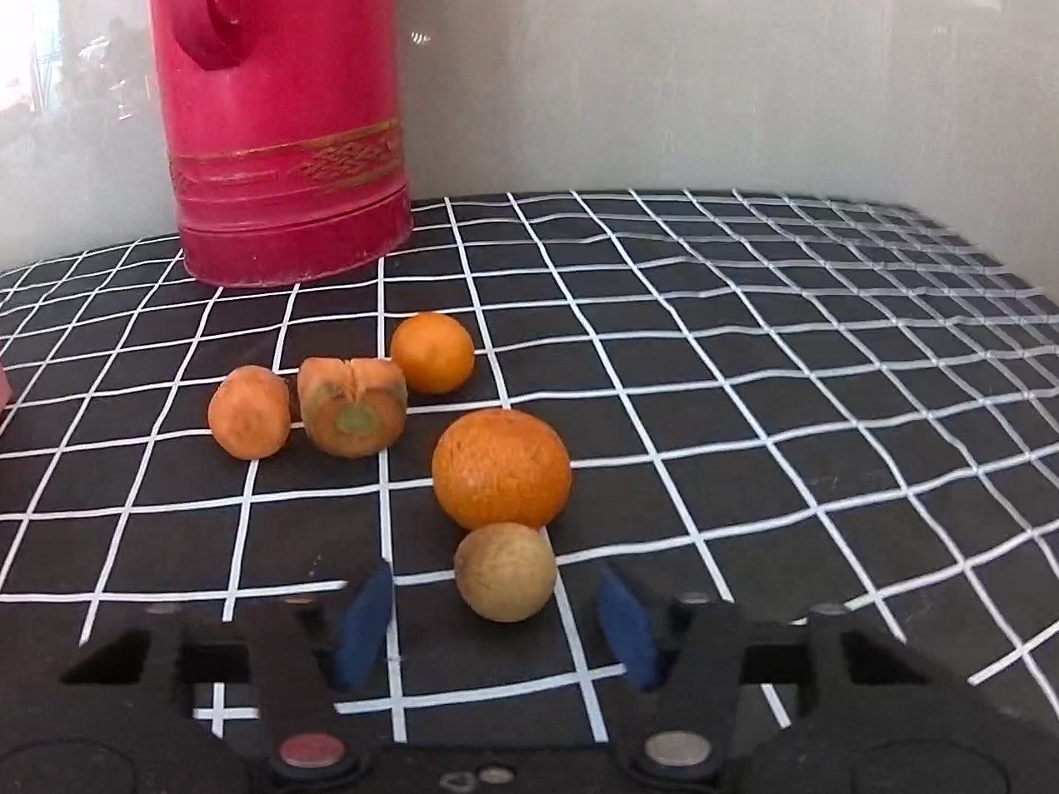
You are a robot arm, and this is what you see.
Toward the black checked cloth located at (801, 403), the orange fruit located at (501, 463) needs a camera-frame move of 12.5 centimeters to the right, 1.9 centimeters up and 7.1 centimeters forward.
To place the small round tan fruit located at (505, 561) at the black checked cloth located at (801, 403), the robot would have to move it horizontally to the right in the image.
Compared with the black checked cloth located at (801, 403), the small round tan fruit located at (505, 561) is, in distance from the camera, closer.
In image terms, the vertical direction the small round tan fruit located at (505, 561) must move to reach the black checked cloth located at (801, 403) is up.
